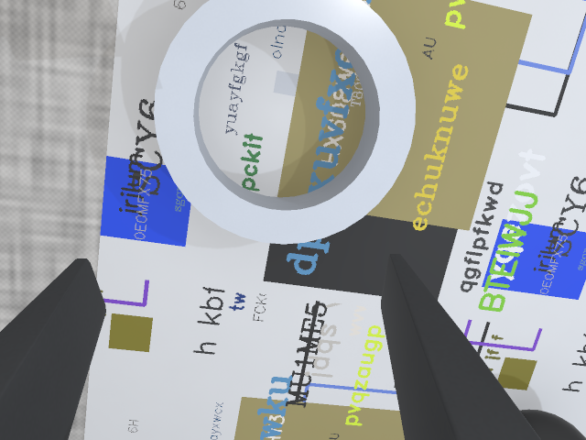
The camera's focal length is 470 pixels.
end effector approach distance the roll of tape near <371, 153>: 9.6 centimetres
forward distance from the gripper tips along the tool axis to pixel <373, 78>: 10.6 centimetres
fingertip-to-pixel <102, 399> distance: 17.9 centimetres
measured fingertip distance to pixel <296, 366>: 15.6 centimetres
